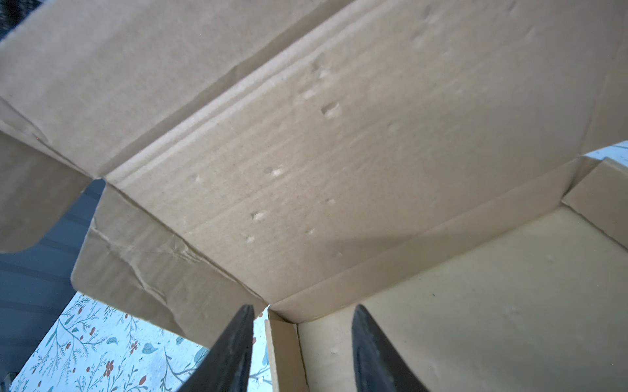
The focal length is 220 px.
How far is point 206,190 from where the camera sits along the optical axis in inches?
4.07

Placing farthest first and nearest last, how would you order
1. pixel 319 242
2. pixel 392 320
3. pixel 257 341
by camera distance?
pixel 257 341 > pixel 392 320 > pixel 319 242

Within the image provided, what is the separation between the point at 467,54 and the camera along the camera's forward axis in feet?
0.28

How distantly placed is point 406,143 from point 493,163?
0.07 metres

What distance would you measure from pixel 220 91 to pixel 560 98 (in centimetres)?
15.6

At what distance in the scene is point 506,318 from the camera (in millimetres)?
171

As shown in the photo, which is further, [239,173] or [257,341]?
[257,341]

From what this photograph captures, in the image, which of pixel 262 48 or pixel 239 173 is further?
pixel 239 173

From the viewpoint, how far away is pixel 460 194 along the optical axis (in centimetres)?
14.5

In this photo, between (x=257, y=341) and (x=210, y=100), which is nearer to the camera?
(x=210, y=100)

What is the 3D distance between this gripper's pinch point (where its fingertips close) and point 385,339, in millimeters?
36

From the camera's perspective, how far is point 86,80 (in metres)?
0.07

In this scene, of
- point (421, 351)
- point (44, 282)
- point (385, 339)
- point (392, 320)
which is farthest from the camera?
point (44, 282)

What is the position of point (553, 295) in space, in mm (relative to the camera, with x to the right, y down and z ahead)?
(191, 74, 167)

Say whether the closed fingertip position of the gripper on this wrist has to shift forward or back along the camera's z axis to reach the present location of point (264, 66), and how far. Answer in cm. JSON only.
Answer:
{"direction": "back", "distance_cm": 1.8}

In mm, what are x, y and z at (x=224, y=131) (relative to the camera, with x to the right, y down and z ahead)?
(-31, -22, 88)

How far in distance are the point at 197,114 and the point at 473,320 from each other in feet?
0.78

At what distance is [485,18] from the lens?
3.07 inches

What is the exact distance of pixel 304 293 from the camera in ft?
0.63

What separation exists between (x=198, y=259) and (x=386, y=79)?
12.8cm

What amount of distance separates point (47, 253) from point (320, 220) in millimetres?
635

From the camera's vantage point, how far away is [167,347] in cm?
29.3

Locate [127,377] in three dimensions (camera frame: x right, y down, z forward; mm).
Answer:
(-234, 236, 295)

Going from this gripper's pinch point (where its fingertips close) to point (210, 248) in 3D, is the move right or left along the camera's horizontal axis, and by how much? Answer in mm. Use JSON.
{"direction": "left", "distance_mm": 52}

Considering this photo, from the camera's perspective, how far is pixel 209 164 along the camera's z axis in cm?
9.6

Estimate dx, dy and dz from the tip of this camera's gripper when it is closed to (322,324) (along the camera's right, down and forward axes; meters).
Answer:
(0.022, 0.078, 0.132)

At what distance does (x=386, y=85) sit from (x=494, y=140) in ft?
0.24
